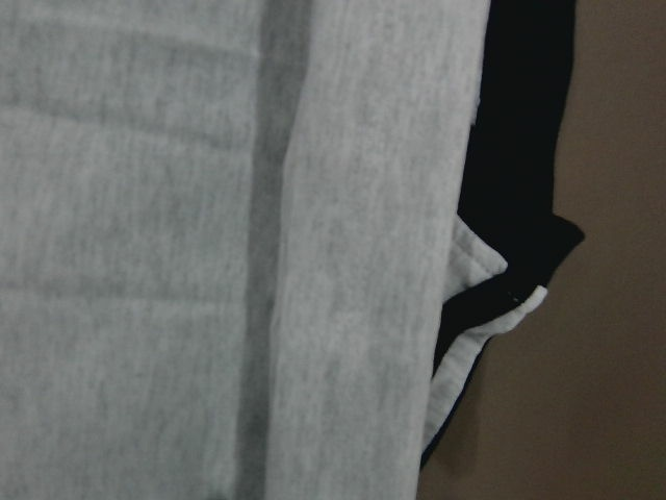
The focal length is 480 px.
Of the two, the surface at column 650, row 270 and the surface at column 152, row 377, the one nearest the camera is the surface at column 152, row 377.
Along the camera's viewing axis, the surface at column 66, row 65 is 0.12 m out.
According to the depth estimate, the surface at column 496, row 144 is 0.14 m from the camera.
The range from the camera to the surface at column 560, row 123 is 0.15 m.
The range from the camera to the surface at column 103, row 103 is 0.12 m.
